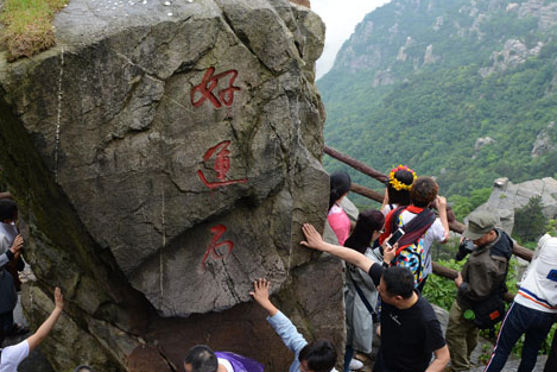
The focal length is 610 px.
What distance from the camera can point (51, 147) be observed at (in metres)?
3.91

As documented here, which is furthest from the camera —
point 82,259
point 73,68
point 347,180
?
point 347,180

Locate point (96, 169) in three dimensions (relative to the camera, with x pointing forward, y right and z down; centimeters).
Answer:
(401, -122, -11)

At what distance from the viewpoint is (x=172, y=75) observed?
13.5 ft

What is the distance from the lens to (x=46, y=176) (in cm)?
417

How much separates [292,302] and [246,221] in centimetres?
86

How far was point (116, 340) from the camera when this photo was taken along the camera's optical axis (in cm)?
463

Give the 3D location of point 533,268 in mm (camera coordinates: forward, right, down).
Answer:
(5007, 1996, 655)

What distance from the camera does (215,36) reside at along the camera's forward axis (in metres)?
4.27

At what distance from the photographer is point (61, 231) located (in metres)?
4.61

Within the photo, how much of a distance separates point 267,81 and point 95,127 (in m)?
1.31

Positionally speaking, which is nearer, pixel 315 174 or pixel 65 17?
pixel 65 17

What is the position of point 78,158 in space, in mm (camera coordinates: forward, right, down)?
(3965, -1322, -180)

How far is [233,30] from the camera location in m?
4.41

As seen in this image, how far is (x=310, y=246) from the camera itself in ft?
16.3

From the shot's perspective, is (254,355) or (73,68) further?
(254,355)

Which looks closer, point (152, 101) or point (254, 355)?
point (152, 101)

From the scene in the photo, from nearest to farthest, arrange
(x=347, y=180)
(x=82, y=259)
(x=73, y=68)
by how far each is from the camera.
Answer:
(x=73, y=68)
(x=82, y=259)
(x=347, y=180)

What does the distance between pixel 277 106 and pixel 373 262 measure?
134cm

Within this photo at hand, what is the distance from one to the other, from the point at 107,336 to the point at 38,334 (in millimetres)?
598

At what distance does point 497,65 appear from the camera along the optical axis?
241ft

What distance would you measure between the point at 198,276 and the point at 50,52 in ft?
6.11

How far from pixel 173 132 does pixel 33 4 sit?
1.35 meters
